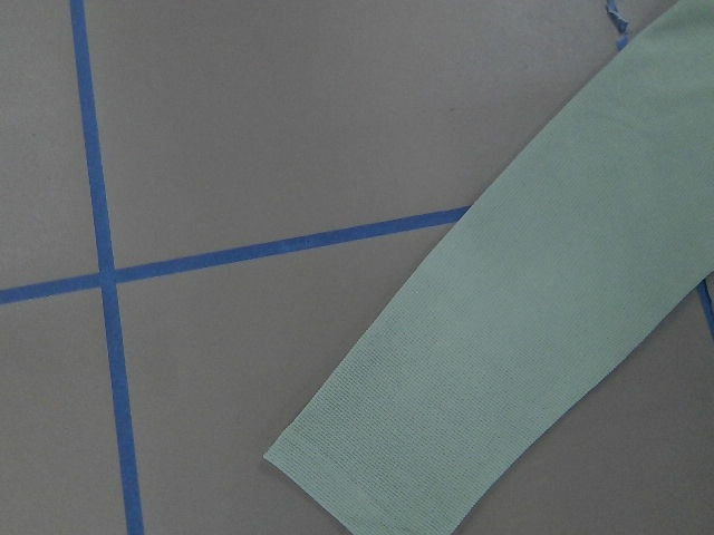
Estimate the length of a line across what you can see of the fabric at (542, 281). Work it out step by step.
Actual size ≈ 14.0 cm
Opposite edges: (469, 211), (622, 358)
Size in pixels = √((622 − 469)² + (358 − 211)²) = 212 px
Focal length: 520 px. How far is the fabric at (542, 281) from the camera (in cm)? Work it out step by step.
Depth = focal length × actual size ÷ size in pixels = 520 × 14.0 ÷ 212 = 34.3 cm
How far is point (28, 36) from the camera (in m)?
0.374
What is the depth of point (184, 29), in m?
0.379
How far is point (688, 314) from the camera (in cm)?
35.2
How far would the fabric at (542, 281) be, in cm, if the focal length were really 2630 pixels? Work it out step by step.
Depth = focal length × actual size ÷ size in pixels = 2630 × 14.0 ÷ 212 = 173.7 cm
